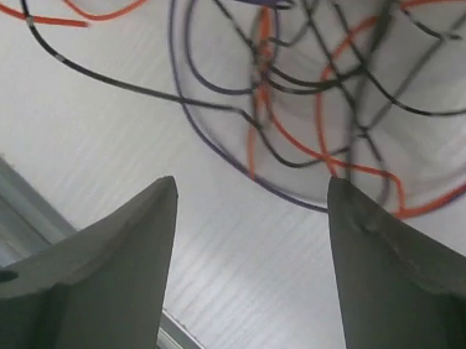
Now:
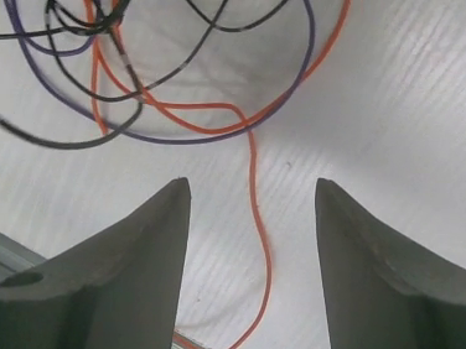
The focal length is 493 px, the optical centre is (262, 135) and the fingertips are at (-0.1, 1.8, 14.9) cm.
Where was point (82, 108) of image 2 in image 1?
[230, 155]
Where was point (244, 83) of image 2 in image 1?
[418, 165]
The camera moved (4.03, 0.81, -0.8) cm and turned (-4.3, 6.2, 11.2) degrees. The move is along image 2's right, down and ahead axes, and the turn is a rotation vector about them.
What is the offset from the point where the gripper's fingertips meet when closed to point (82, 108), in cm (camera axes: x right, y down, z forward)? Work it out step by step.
Same point in image 1: (230, 155)
Lens distortion: small
With the camera's turn undone = (230, 155) rotated by (4.3, -6.2, -11.2) degrees = (177, 129)
Shift in x = 177 - 82 = 95 px
Pixels from centre = 177 - 262 = -85 px
Depth = (focal length × move right - pixels from centre × move ahead) / shift = (493 × 4.03 - (-85) × (-0.8)) / 95 = (1986.79 - 68) / 95 = 1918.79 / 95 = 20.2 cm
Right of the camera = (x - centre x) × depth / focal length = (82 - 262) × 20.2 / 493 = -7.4 cm
Down from the camera = (y - centre y) × depth / focal length = (108 - 135) × 20.2 / 493 = -1.1 cm
Offset = (right, down, depth) - fingertips = (-7.4, -1.1, 20.2) - (-0.1, 1.8, 14.9) = (-7.3, -2.9, 5.3) cm
Between the fingers? no
